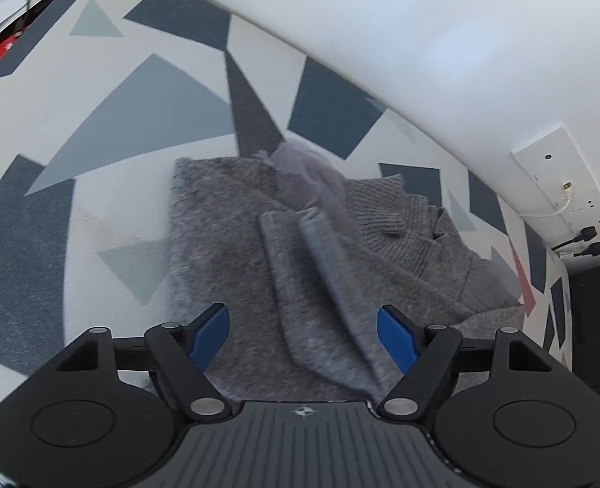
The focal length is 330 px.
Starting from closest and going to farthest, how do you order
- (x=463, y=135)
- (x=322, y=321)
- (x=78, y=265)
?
(x=78, y=265), (x=322, y=321), (x=463, y=135)

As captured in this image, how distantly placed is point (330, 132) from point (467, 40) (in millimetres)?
177

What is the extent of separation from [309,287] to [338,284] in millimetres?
18

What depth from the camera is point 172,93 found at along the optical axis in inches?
8.76

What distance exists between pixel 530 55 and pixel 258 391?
1.266ft

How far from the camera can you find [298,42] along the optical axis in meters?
0.31

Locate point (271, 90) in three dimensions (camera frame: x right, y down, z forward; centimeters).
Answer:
(-2.5, -13.3, 27.0)

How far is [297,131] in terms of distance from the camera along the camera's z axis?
27.1cm

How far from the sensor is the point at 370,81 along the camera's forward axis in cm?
33.7

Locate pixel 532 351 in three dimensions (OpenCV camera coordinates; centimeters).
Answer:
(6.7, 3.1, 7.6)

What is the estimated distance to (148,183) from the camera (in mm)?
197

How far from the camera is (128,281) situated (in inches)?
6.88

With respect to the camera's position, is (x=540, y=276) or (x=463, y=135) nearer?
(x=463, y=135)

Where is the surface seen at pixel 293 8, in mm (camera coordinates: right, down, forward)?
(-7, -237, 279)

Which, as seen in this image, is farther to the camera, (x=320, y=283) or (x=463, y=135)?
(x=463, y=135)

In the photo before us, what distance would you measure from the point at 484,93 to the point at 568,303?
496 millimetres

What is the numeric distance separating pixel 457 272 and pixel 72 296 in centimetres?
32.8

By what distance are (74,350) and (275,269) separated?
13.3cm

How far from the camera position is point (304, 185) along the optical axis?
22.5 cm

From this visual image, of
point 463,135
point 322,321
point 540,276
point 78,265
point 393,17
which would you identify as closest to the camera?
point 78,265

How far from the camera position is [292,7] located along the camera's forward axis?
27.7cm

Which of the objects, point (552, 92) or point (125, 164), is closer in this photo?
point (125, 164)

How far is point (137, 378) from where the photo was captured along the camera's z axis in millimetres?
149
